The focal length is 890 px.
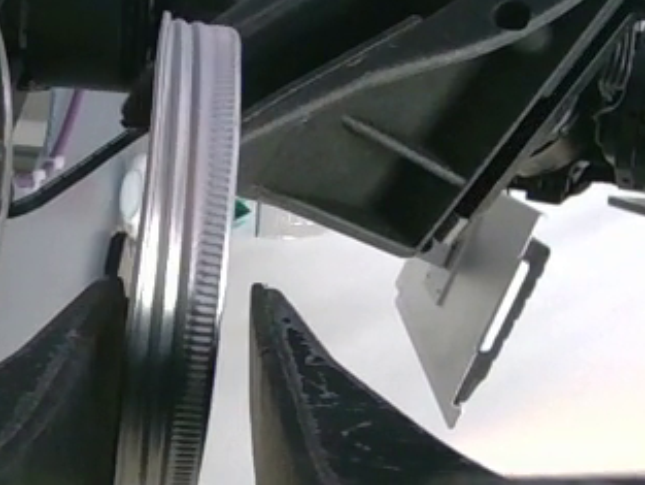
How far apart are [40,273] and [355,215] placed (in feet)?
1.305

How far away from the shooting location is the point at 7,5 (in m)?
0.424

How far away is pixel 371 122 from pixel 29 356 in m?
0.121

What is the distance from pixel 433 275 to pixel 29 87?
1.946 ft

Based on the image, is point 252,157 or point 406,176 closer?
point 252,157

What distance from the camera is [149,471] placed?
4.82 inches

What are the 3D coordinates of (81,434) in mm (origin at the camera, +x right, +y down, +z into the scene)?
(-28, 22, 101)

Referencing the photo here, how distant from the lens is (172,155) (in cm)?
11.8

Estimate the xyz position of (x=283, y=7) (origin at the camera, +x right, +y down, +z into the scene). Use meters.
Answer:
(-0.009, -0.053, 0.197)

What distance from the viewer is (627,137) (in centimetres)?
29.2

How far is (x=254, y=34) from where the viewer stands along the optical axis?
19.2 cm

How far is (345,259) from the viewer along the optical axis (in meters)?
1.475

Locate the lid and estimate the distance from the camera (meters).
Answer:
(180,254), 0.117 meters

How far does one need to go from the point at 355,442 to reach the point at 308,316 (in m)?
1.537

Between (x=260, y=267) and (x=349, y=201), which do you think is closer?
(x=349, y=201)

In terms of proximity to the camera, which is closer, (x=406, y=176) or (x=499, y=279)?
(x=406, y=176)

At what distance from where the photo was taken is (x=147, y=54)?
17.62 inches

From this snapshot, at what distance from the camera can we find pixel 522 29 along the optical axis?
0.665ft
